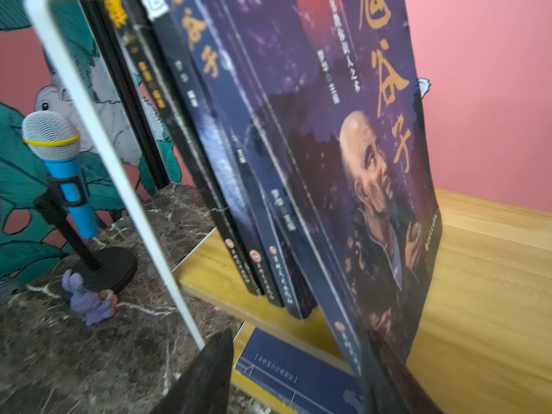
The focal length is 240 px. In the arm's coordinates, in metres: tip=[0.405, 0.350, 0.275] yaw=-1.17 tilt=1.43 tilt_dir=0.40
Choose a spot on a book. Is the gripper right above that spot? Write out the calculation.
Book: pixel (122, 2)
Where the gripper would land: (295, 398)
Offset right in the image ≈ -0.058 m
Offset up in the image ≈ 0.066 m
Image right, in the arm's axes = (cos(yaw), sin(yaw)) = (cos(-1.17), sin(-1.17)) = (0.390, -0.921)
Image up, in the arm's axes = (-sin(yaw), cos(yaw)) = (0.921, 0.390)
Move = offset right * image right + offset up * image up = -0.058 * (0.390, -0.921) + 0.066 * (0.921, 0.390) = (0.038, 0.079) m
Goal = tip + move = (0.405, 0.350) + (0.038, 0.079) = (0.443, 0.429) m
Distance to move = sqrt(0.038^2 + 0.079^2) = 0.088 m
Lined up (within 0.02 m)? 0.088 >= 0.02, so no
